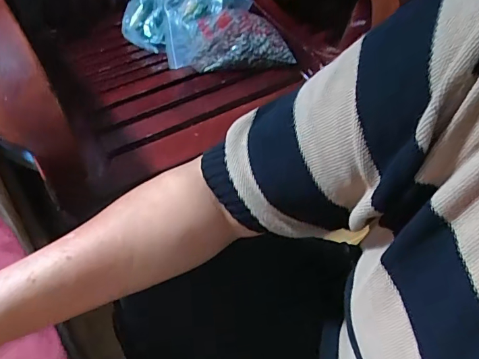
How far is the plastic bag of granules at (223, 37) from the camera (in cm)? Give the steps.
Endpoints: (166, 54), (291, 53)
Physical size ≈ 23.7 cm
Size in the image = √((291 - 166)² + (54 - 53)²) = 125 px
Focal length ≈ 410 px
Depth = focal length · physical size / size in the image = 410 · 23.7 / 125 = 77.7 cm
